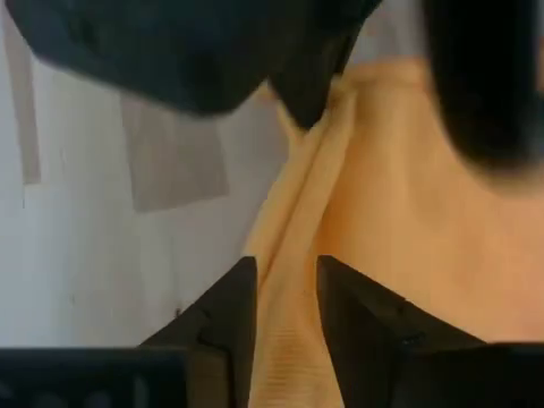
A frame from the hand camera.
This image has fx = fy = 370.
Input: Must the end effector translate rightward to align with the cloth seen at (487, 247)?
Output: yes
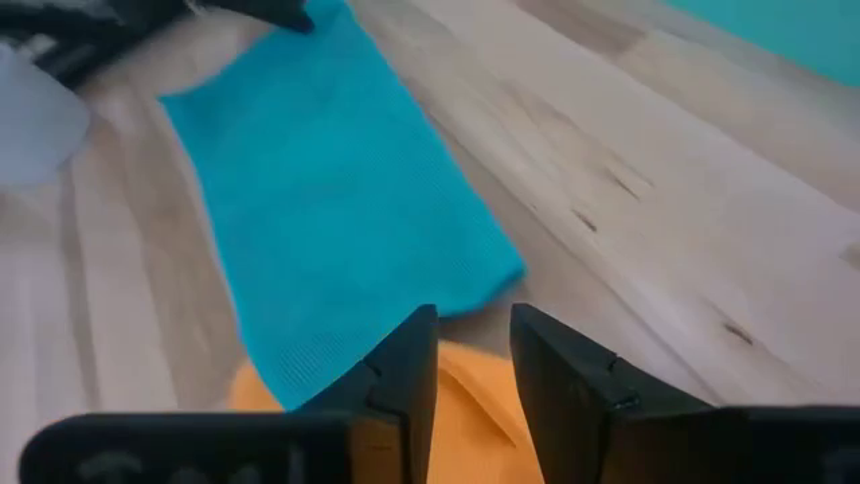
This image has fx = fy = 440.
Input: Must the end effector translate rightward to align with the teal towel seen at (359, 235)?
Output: no
